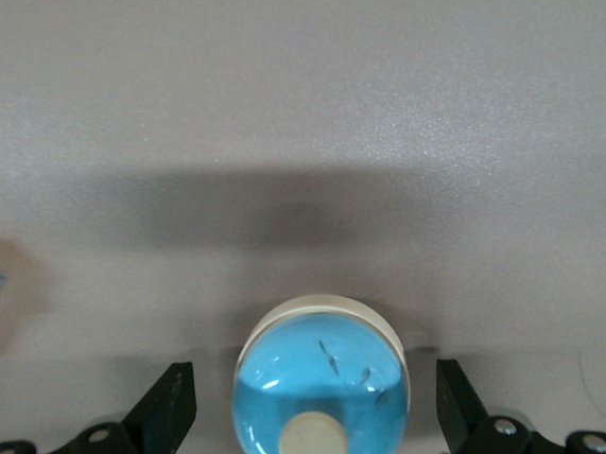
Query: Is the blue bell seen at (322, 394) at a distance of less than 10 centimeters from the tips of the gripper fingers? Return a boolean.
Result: true
